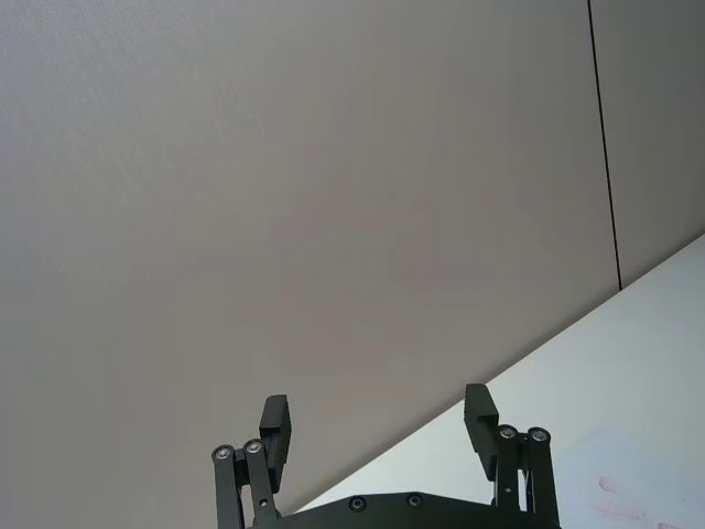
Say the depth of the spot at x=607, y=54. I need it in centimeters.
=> Estimated at 47.6 cm.
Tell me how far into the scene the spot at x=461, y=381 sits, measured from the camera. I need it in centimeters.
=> The camera is 47.4 cm from the spot at x=461, y=381.
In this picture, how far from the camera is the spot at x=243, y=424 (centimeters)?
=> 36.9 cm, roughly.
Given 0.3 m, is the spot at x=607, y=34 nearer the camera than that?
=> No
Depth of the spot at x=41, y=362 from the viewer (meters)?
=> It's 0.291 m away.
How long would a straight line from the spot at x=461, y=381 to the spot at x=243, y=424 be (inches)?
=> Approximately 9.3 in.
